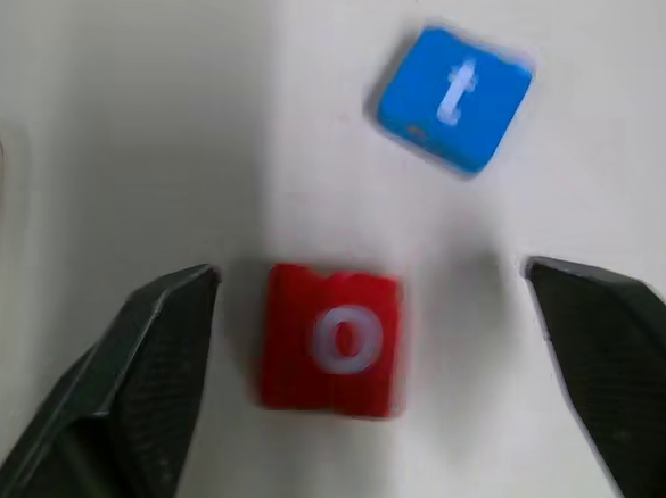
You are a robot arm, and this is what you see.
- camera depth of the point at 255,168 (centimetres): 12
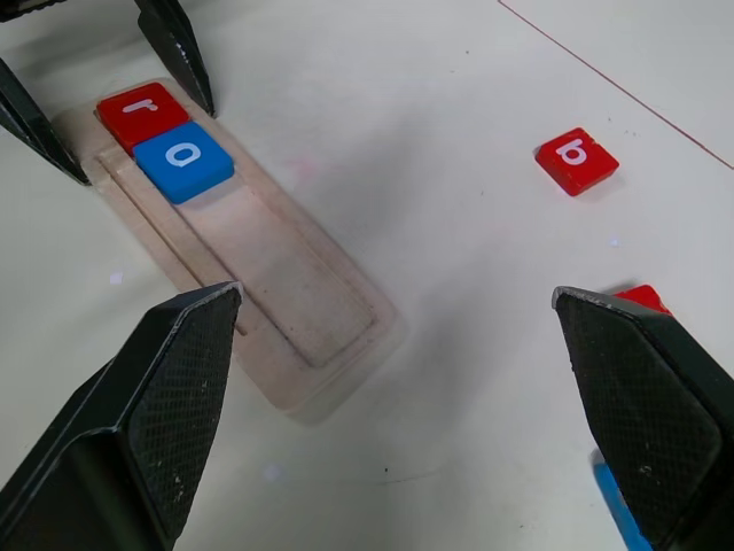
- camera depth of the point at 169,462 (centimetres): 7
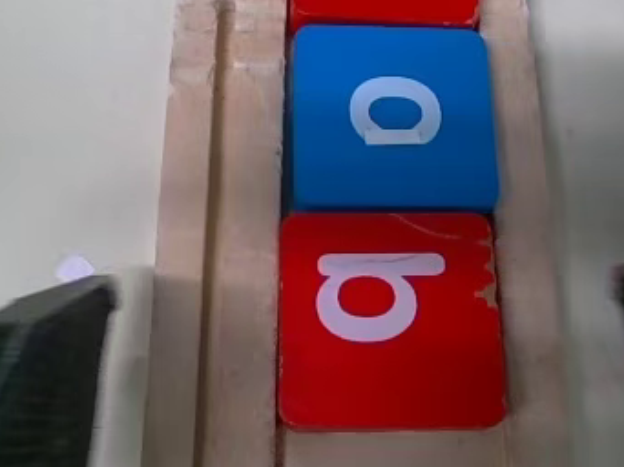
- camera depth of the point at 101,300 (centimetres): 9
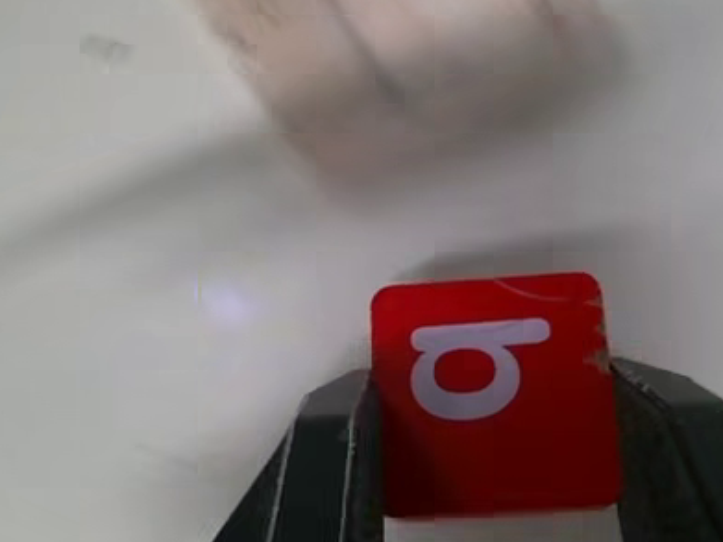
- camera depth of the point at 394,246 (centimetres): 13
